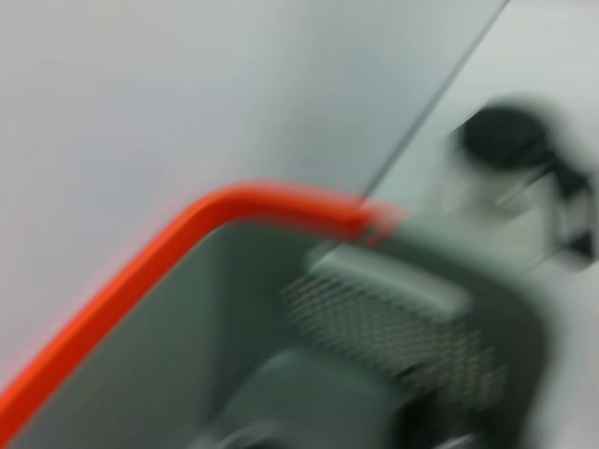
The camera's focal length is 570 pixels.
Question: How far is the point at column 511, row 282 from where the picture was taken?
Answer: around 30.7 centimetres

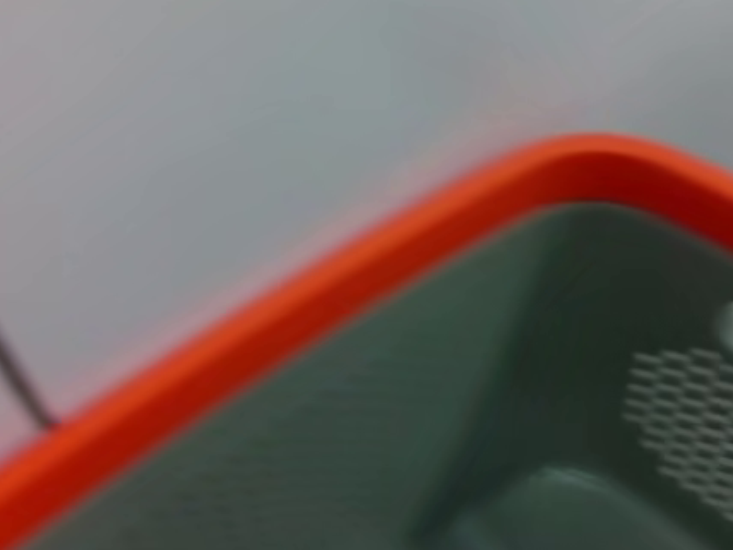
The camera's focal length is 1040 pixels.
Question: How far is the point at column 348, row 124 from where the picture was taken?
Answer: around 29.8 centimetres

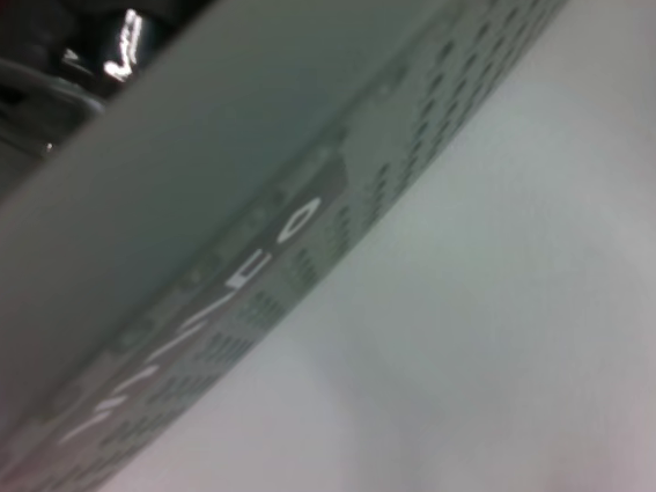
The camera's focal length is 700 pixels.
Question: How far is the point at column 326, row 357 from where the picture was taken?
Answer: around 19.6 centimetres

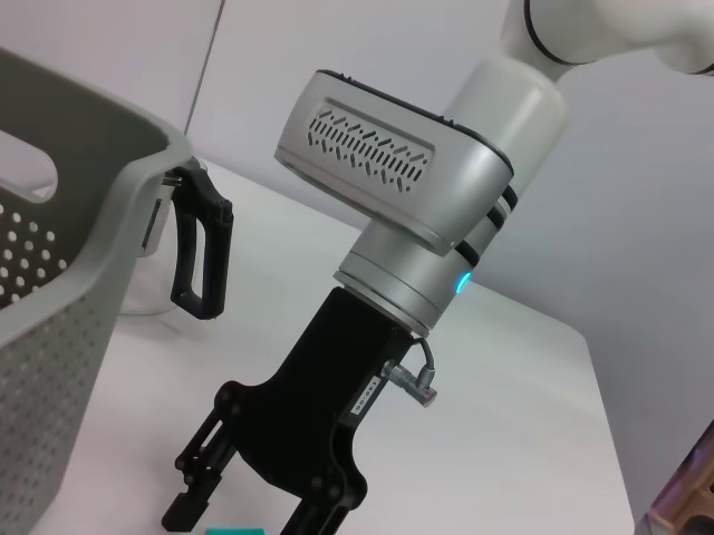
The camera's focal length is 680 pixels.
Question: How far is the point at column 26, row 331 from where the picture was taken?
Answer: around 20.0 centimetres

